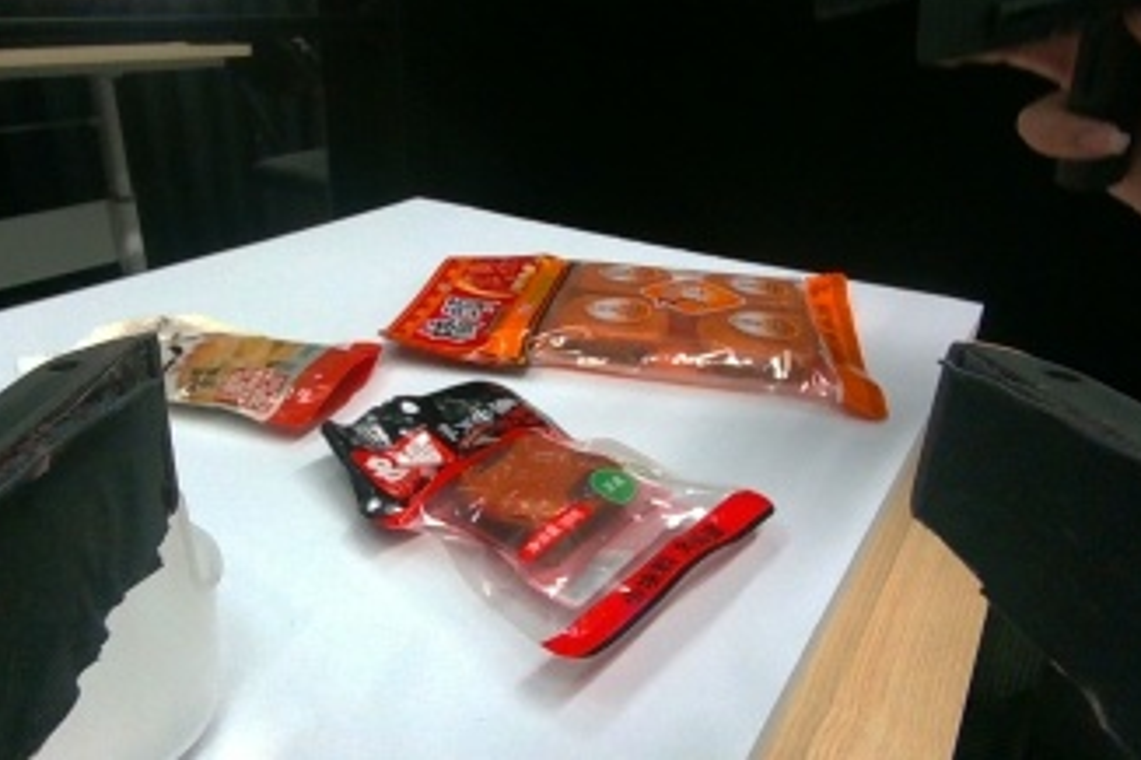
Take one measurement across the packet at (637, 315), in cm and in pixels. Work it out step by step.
True size: about 26.1 cm
Edges: (424, 285), (858, 347)
Size in pixels = sqrt((858 - 424)^2 + (347 - 285)^2) = 438 px
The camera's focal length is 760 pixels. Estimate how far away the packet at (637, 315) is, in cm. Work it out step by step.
Depth = focal length * true size / size in pixels = 760 * 26.1 / 438 = 45.3 cm
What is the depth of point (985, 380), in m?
0.08
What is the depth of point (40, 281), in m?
1.85
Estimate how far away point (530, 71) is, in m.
1.42
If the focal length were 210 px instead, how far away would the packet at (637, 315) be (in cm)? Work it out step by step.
Depth = focal length * true size / size in pixels = 210 * 26.1 / 438 = 12.5 cm
